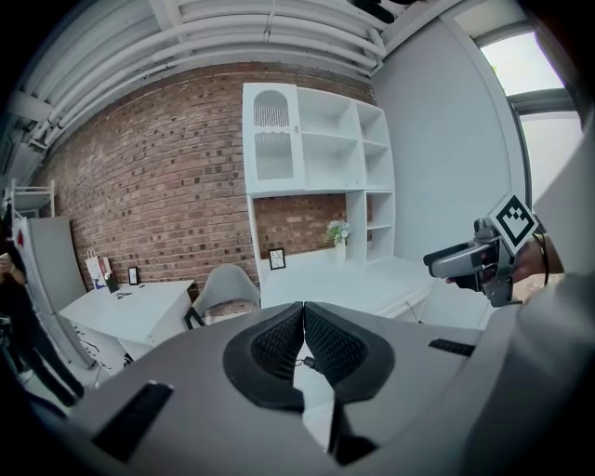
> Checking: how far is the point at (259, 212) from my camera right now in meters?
Roughly 0.956 meters.
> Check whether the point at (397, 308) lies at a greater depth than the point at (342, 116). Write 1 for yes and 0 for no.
0
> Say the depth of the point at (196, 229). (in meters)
The depth is 0.847 meters.
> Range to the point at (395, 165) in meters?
It's 1.025 meters away.
